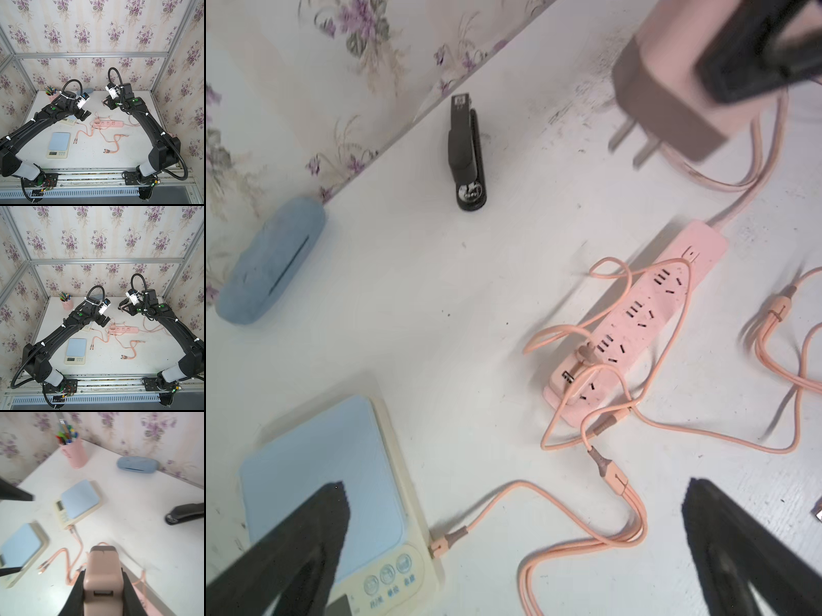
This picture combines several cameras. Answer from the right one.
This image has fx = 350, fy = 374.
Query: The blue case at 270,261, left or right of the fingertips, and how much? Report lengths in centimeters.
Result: Left: 27.7 cm.
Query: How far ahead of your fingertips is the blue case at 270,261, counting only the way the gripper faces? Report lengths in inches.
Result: ~11.9 in.
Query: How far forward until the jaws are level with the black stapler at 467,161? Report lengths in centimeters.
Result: ~33.5 cm.
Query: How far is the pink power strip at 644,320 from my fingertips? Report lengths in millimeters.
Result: ~256 mm.
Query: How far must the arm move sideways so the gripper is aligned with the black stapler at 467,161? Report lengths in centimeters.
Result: Left: 5.3 cm.
